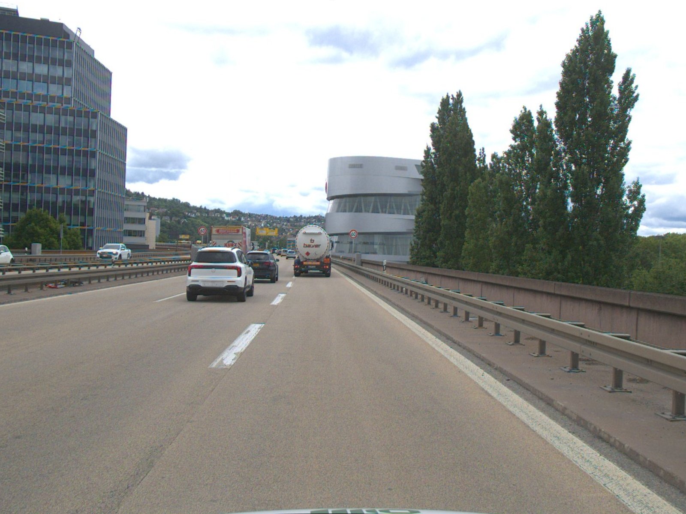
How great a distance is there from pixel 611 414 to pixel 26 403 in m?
5.72

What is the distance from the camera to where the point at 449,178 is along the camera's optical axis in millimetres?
72032

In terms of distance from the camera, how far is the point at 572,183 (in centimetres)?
4005

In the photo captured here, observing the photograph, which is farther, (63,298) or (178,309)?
(63,298)

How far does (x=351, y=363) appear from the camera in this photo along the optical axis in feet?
32.2

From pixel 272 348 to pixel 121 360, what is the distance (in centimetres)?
253

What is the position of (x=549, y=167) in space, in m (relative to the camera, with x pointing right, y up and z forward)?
(12.23, 5.08, 41.29)

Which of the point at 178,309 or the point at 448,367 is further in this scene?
the point at 178,309

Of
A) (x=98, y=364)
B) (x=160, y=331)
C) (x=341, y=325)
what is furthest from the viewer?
(x=341, y=325)

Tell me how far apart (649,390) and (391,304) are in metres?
14.6

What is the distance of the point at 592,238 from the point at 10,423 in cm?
3802

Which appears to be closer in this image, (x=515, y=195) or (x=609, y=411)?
(x=609, y=411)

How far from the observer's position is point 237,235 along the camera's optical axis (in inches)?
2152

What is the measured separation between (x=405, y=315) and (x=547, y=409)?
1078 centimetres

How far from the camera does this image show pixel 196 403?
23.1 ft

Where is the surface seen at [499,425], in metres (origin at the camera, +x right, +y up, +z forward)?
(1.42, -1.47, 6.34)

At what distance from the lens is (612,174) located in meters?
40.1

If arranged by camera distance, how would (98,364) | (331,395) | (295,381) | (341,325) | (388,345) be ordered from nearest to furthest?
(331,395), (295,381), (98,364), (388,345), (341,325)

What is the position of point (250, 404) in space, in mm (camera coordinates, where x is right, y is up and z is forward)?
(-951, -1455, 7114)

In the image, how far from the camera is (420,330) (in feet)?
47.2

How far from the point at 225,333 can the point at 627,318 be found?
23.6 feet

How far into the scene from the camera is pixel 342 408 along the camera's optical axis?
22.8 feet

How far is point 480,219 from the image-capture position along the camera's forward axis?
2408 inches
